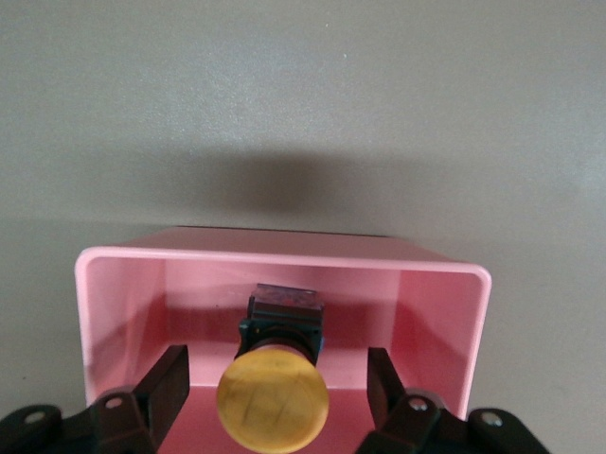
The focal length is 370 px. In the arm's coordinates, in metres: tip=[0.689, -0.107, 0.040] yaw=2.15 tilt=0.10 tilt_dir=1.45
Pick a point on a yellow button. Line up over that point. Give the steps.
Yellow button: at (273, 401)
Going straight down, the gripper lands at: (281, 361)
Error right in the picture ≈ -0.004 m
Error up in the picture ≈ 0.011 m (as if seen from straight overhead; perspective puts the point's pixel below the landing spot)
Picture right, in the arm's axes = (cos(yaw), sin(yaw)) = (cos(2.15), sin(2.15)) = (-0.547, 0.837)
Picture up, in the arm's axes = (-sin(yaw), cos(yaw)) = (-0.837, -0.547)
Move = error right · picture right + error up · picture up = -0.004 · (-0.547, 0.837) + 0.011 · (-0.837, -0.547) = (-0.007, -0.009) m
New position = tip + move = (0.689, -0.107) + (-0.007, -0.009) = (0.682, -0.116) m
Distance to move = √((-0.007)² + (-0.009)²) = 0.011 m
Already lined up (within 0.02 m)? 0.011 < 0.02, so yes
